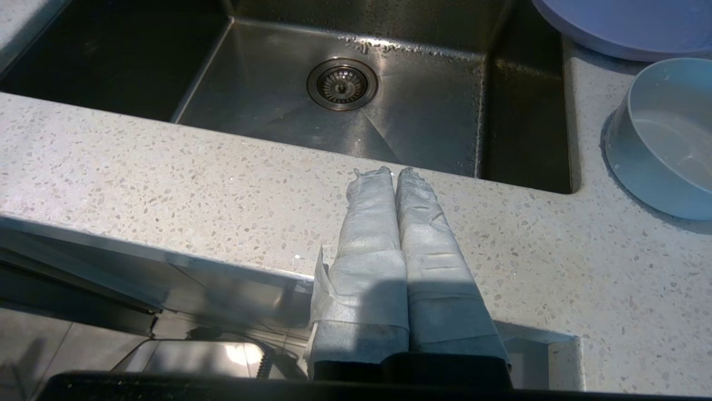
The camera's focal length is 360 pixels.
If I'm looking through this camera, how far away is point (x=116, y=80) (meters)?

0.443

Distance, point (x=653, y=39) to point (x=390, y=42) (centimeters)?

42.0

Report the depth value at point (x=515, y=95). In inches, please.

18.2

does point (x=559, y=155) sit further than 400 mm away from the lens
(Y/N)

N

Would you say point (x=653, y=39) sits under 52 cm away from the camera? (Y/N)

Y

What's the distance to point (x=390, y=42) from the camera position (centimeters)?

64.4

